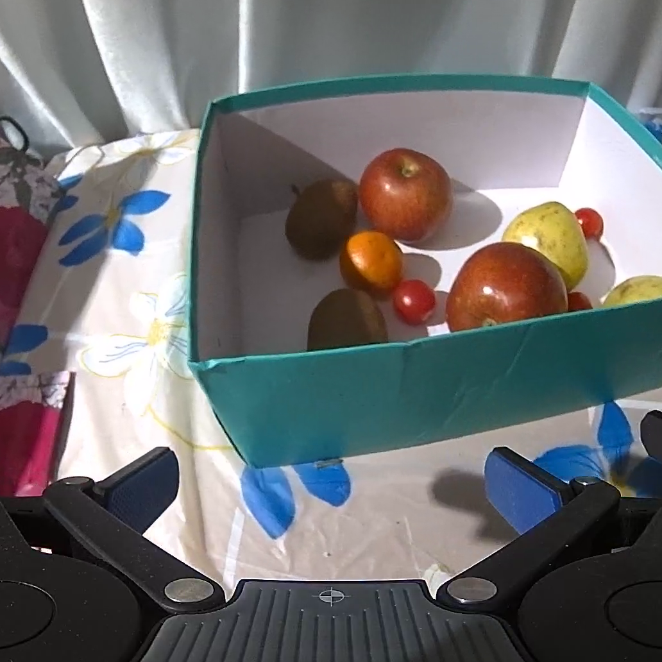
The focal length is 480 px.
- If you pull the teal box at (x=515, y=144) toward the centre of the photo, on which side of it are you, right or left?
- Left.
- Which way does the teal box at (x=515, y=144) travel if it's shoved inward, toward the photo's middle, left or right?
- Left.
